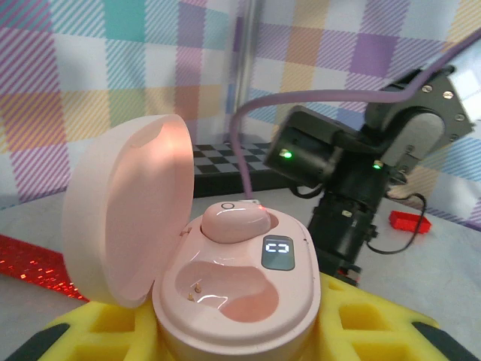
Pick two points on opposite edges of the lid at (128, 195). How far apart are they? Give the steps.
Physical size ≈ 4.2 cm
Opposite edges: (109, 303), (143, 117)
Size in the image = √((143 - 109)² + (303 - 117)²) = 189 px
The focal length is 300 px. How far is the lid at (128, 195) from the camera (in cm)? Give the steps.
Depth = focal length × physical size / size in the image = 300 × 4.2 / 189 = 6.7 cm
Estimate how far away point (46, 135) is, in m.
0.487
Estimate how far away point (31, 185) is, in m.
0.493
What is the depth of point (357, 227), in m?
0.277
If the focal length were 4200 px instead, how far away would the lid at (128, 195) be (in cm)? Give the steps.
Depth = focal length × physical size / size in the image = 4200 × 4.2 / 189 = 93.3 cm
